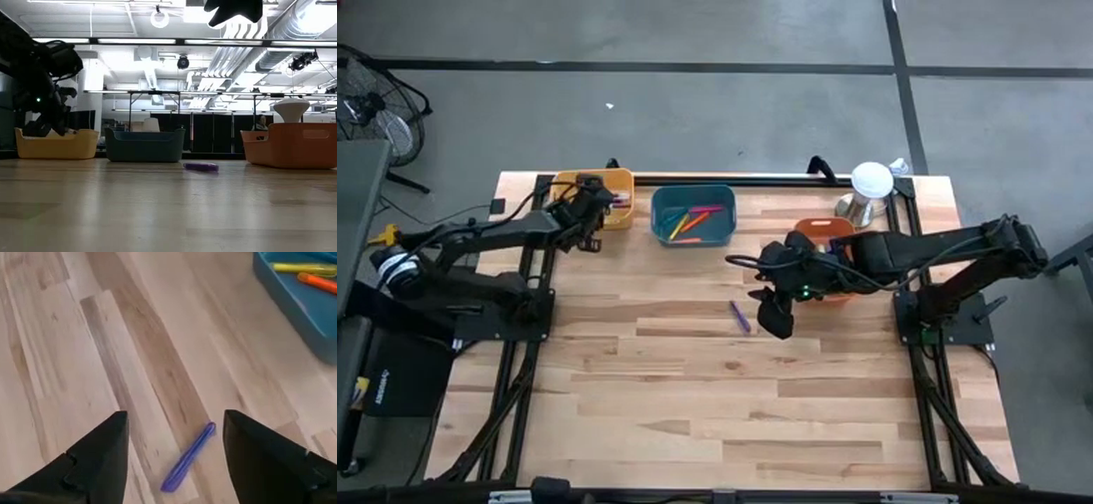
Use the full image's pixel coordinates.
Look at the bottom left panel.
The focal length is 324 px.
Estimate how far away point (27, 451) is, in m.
0.36
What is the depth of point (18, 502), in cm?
3.6
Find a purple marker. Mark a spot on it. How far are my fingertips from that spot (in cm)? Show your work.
Where the fingertips would meet: at (180, 423), depth ≈ 10.9 cm
Purple marker: at (188, 457), depth ≈ 34.0 cm
Ahead = object depth − fingertip depth = 34.0 − 10.9 = 23.1 cm
Right of the fingertips ≈ 3.1 cm
Down from the fingertips ≈ 7.6 cm
Distance = √(ahead² + right² + down²) = √(23.1² + 3.1² + 7.6²) = 24.5 cm
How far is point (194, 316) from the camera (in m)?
0.41
